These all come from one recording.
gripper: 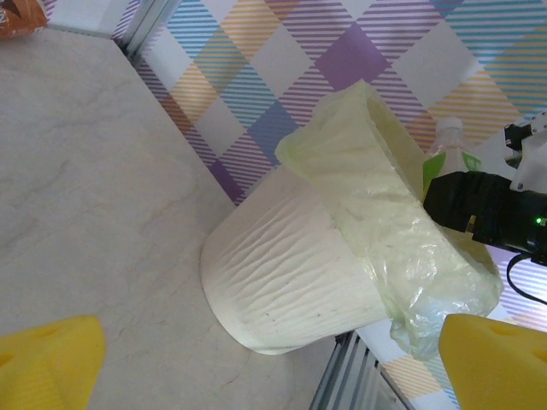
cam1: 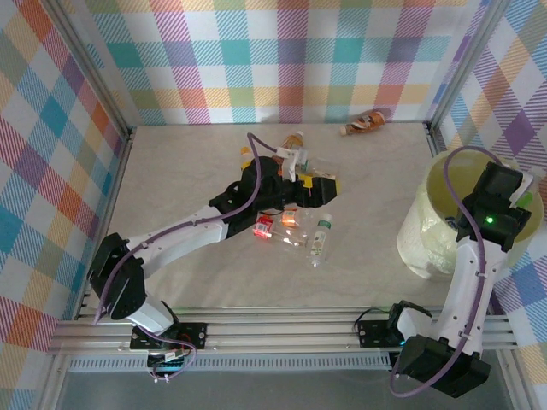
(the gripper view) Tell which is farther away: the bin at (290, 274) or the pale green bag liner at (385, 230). the bin
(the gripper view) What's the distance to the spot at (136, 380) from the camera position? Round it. 0.34 m
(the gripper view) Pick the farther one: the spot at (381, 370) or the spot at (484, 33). the spot at (381, 370)
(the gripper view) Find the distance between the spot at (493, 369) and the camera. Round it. 0.07 m
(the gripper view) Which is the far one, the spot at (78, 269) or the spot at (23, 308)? the spot at (78, 269)
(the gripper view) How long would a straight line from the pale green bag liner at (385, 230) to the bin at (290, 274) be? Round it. 0.12 m
